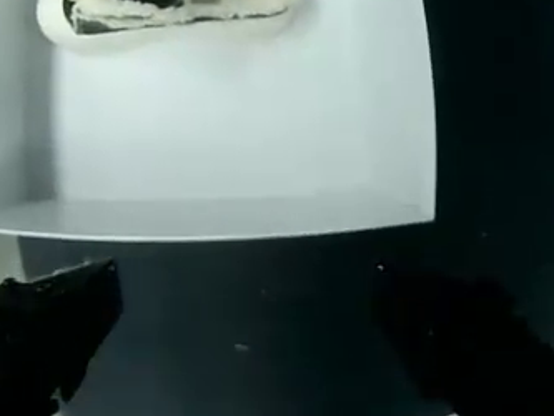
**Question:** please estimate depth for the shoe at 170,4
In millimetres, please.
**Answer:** 257 mm

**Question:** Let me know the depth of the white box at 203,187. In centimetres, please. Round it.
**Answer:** 34 cm

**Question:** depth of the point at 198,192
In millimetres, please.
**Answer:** 343 mm

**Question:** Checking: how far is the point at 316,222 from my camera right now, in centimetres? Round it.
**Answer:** 24 cm

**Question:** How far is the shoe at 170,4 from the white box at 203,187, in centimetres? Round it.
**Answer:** 18 cm

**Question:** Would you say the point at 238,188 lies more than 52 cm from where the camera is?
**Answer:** No

